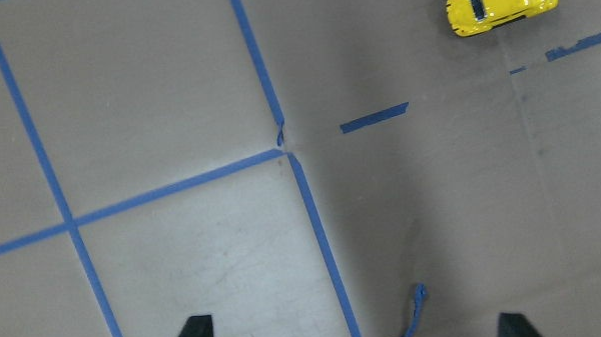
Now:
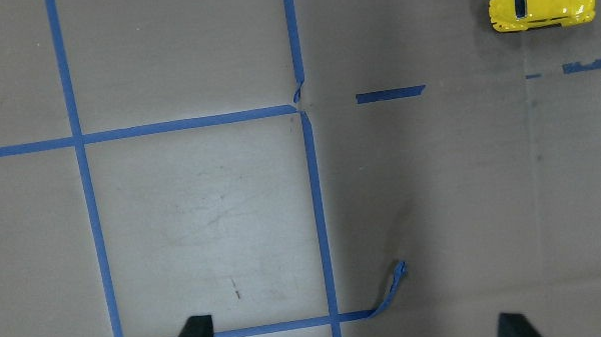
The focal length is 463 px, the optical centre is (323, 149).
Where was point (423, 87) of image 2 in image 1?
[406, 104]
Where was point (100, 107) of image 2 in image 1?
[86, 187]
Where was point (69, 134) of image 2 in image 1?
[61, 220]
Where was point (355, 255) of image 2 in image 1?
[370, 286]
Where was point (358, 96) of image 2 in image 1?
[342, 126]
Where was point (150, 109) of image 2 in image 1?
[136, 180]
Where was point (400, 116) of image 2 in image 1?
[388, 138]
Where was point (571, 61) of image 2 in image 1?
[553, 47]
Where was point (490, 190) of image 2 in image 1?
[496, 195]
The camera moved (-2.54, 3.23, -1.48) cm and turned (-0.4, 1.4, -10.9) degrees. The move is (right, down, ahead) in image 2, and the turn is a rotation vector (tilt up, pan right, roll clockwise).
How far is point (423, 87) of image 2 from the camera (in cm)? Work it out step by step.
Same point in image 1: (406, 104)
Lens distortion: small
Without the rotation = (406, 104) rotated by (0.4, -1.4, 10.9) degrees = (402, 116)
Disparity in y = 116 − 87 = 29 px
Pixels from centre = 116 − 149 = -33 px
Depth = (focal length × move down − pixels from centre × move ahead) / disparity = (463 × 3.23 − (-33) × (-1.48)) / 29 = (1495.49 − 48.84) / 29 = 1446.65 / 29 = 49.9 cm
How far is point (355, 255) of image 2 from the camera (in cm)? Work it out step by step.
Same point in image 1: (370, 286)
Lens distortion: small
Without the rotation = (370, 286) rotated by (0.4, -1.4, 10.9) degrees = (332, 288)
Disparity in y = 288 − 255 = 33 px
Pixels from centre = 288 − 149 = 139 px
Depth = (focal length × move down − pixels from centre × move ahead) / disparity = (463 × 3.23 − 139 × (-1.48)) / 33 = (1495.49 − (-205.72)) / 33 = 1701.21 / 33 = 51.6 cm
